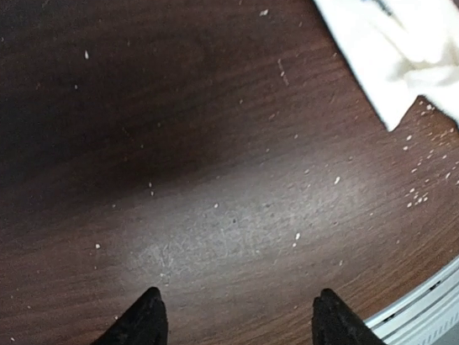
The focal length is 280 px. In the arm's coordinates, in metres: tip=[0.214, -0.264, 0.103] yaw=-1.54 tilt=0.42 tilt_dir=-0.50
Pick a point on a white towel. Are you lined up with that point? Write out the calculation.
White towel: pixel (408, 44)
Going straight down, the gripper lands at: (208, 228)
Error right in the picture ≈ 0.155 m
Error up in the picture ≈ 0.139 m
Picture right, in the arm's axes = (cos(yaw), sin(yaw)) = (cos(-1.54), sin(-1.54)) = (0.031, -1.000)
Picture up, in the arm's axes = (-sin(yaw), cos(yaw)) = (1.000, 0.031)
Move = error right × picture right + error up × picture up = 0.155 × (0.031, -1.000) + 0.139 × (1.000, 0.031) = (0.144, -0.151) m
Goal = tip + move = (0.214, -0.264) + (0.144, -0.151) = (0.358, -0.415) m
Length of the move = √(0.144² + (-0.151)²) = 0.209 m
Lined up (within 0.02 m)? 0.209 ≥ 0.02, so no
